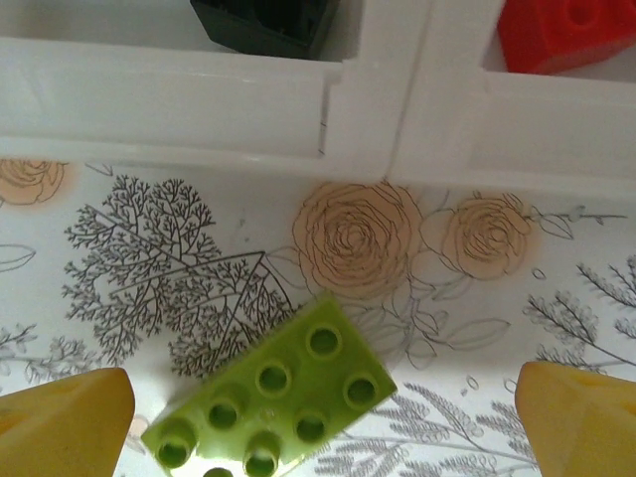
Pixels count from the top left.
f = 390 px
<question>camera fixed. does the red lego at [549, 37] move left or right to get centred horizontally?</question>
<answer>Left</answer>
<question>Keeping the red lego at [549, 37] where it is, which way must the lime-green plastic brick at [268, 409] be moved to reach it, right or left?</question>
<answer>Right</answer>
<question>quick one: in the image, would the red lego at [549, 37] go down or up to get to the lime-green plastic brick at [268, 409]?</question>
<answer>Down</answer>
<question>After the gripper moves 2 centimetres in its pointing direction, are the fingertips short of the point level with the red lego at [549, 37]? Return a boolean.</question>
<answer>True</answer>
